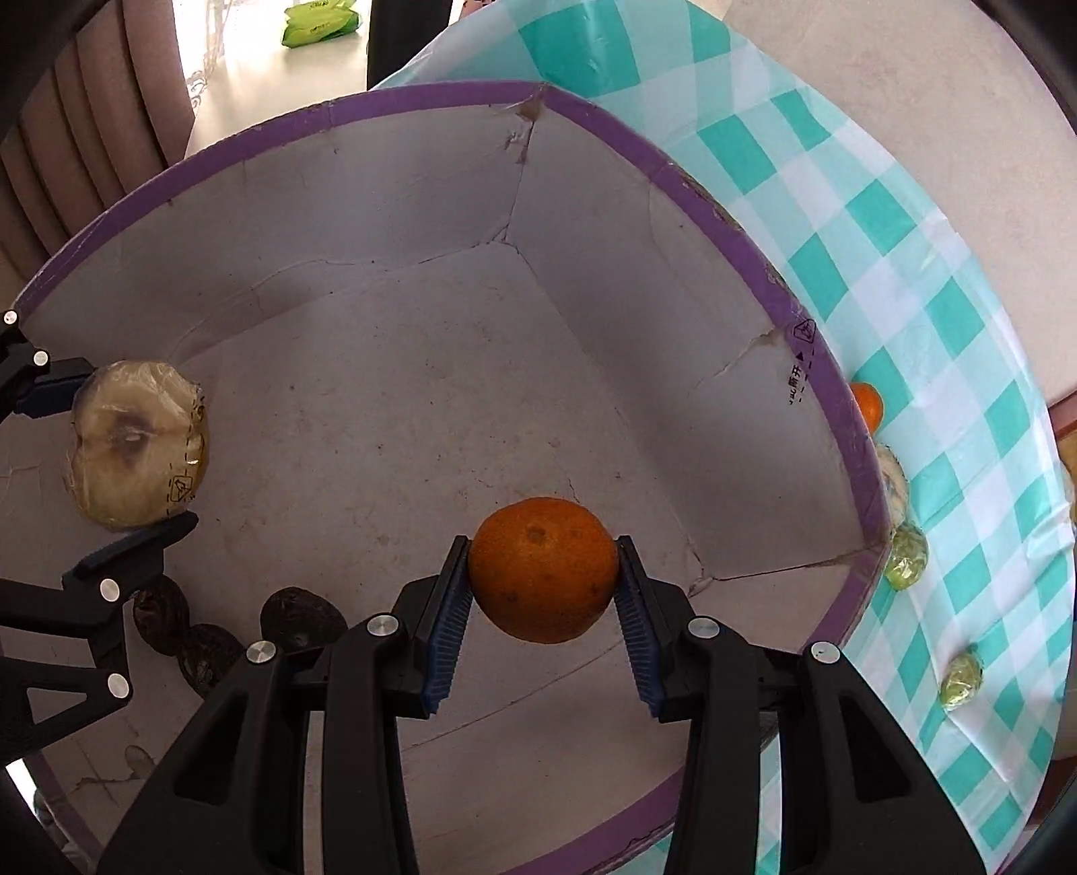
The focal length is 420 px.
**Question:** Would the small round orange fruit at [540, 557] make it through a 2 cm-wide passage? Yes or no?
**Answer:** no

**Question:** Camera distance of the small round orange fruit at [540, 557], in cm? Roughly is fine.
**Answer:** 10 cm

